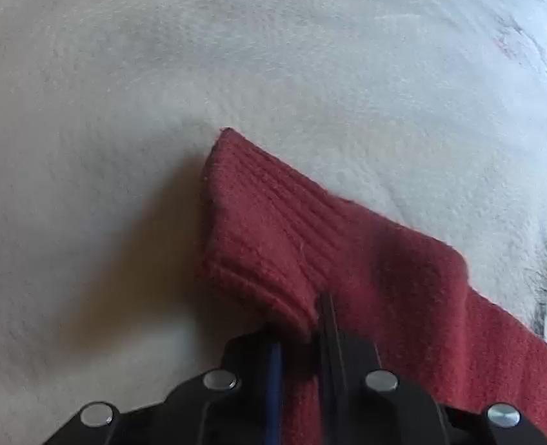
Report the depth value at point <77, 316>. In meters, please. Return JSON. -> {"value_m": 0.11}
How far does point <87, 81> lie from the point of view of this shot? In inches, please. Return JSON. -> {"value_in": 5}
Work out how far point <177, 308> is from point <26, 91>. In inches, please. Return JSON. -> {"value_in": 4}
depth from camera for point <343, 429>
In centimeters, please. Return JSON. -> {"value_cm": 6}
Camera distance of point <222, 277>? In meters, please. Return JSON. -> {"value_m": 0.12}
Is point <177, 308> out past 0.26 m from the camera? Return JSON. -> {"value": false}
